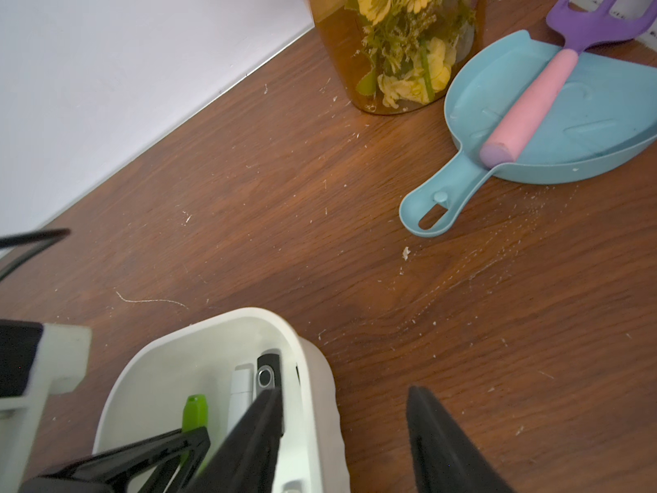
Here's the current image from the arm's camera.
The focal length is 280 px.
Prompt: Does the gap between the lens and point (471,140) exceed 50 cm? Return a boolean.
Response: False

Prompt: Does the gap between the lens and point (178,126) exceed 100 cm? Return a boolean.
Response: False

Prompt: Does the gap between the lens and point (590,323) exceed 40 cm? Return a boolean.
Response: False

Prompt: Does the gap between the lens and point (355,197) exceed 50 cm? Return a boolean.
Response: False

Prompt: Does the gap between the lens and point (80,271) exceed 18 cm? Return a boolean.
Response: True

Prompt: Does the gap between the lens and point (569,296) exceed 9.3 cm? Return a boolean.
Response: True

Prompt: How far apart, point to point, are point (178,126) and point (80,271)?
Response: 26.5 cm.

